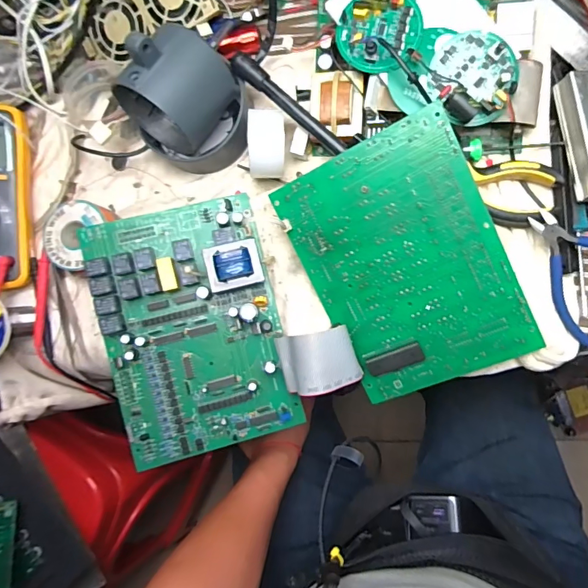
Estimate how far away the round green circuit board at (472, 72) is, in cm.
35.6
